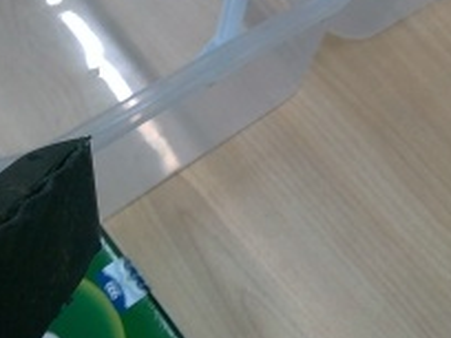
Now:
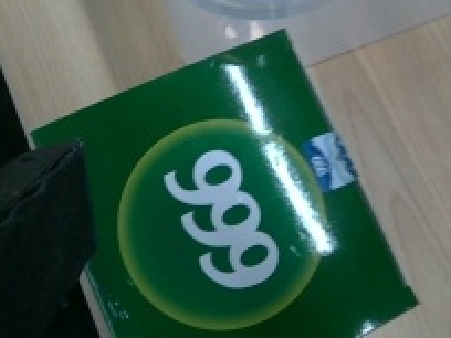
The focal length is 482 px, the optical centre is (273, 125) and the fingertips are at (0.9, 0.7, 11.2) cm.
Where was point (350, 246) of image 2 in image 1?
out of view
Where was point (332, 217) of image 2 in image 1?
[129, 334]
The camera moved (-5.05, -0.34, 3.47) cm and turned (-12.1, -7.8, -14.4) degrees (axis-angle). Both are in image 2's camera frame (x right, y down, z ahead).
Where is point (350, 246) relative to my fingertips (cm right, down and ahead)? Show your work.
Same point in image 1: out of view, so can't triangulate
Estimated depth ≈ 12.8 cm
Right of the camera = (x − centre x) × depth / focal length = (350 − 273) × 12.8 / 482 = 2.0 cm
Down from the camera = (y − centre y) × depth / focal length = (246 − 125) × 12.8 / 482 = 3.2 cm
From the fingertips = (right, down, depth) − fingertips = (2.0, 3.2, 12.8) − (0.9, 0.7, 11.2) = (1.1, 2.5, 1.6) cm
Between the fingers? no
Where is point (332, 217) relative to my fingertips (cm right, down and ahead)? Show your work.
Same point in image 1: (129, 334)
Lens distortion: small
Corrected for the turn = (129, 334) rotated by (12.1, 7.8, 14.4) degrees = (173, 188)
Shift in x = 173 − 332 = -159 px
Pixels from centre = 173 − 273 = -100 px
Depth = (focal length × move right − pixels from centre × move ahead) / shift = (482 × (-5.05) − (-100) × 3.47) / (-159) = (-2434.1 − (-347)) / (-159) = -2087.1 / (-159) = 13.1 cm
Right of the camera = (x − centre x) × depth / focal length = (332 − 273) × 13.1 / 482 = 1.6 cm
Down from the camera = (y − centre y) × depth / focal length = (217 − 125) × 13.1 / 482 = 2.5 cm
From the fingertips = (right, down, depth) − fingertips = (1.6, 2.5, 13.1) − (0.9, 0.7, 11.2) = (0.7, 1.8, 1.9) cm
Between the fingers? no
